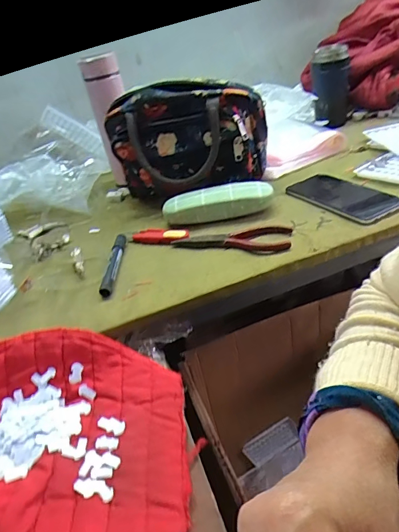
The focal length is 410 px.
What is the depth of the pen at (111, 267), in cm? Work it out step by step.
Opposite edges: (123, 234), (103, 299)
Real span across the line of sight: about 8.7 cm
Apparent span = sqrt((123 - 103)^2 + (299 - 234)^2) = 68 px
Distance = focal length * real span / apparent span = 410 * 8.7 / 68 = 52.5 cm
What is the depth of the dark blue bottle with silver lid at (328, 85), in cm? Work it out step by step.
Opposite edges: (330, 44), (330, 127)
Real span across the line of sight: about 17.3 cm
Apparent span = 127 - 44 = 83 px
Distance = focal length * real span / apparent span = 410 * 17.3 / 83 = 85.5 cm
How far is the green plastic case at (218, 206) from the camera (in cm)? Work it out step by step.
Opposite edges: (162, 215), (274, 192)
Real span across the line of sight: about 16.4 cm
Apparent span = sqrt((274 - 162)^2 + (215 - 192)^2) = 114 px
Distance = focal length * real span / apparent span = 410 * 16.4 / 114 = 59.0 cm
